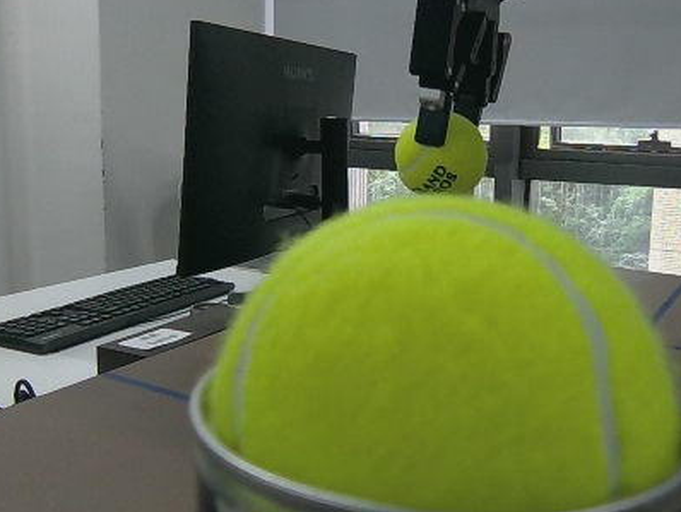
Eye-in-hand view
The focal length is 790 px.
- From point (296, 105), how far is point (201, 413) in m?
- 1.12 m.
- checking depth order, point (601, 100) or point (476, 286) nearer the camera?
- Point (476, 286).
- Would you say point (592, 266) lies more than 0.06 m from where the camera is? Answer yes or no.
- Yes.
- If I'm looking through this camera, how far away is point (201, 413) in m?
- 0.12 m.
- Report the depth value at point (100, 180). Report lengths in m.
- 2.33 m.
- How far away from the viewer does point (656, 86) sit in m?
- 2.34 m.
